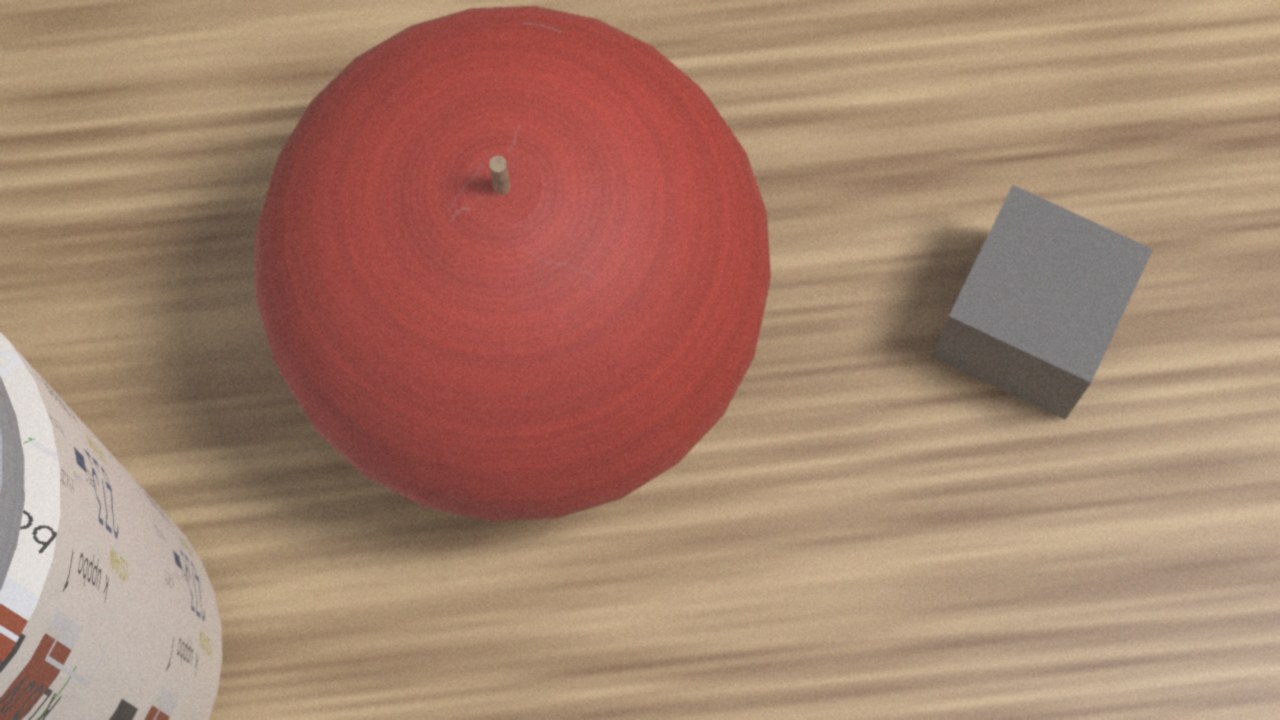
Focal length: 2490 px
Question: Estimate the camera's range to the surface at (318, 148). Roughly is fine. Reply in plain English.
Answer: I'd estimate 38 cm.

Question: Please compute the straight-line distance between the surface at (1053, 248) and the cube at (1041, 302). Roughly is fine. Reply in plain English.
Answer: roughly 1 cm

Question: What is the depth value of the cube at (1041, 302)? Roughly is fine. Reply in plain English.
Answer: 42 cm or so.

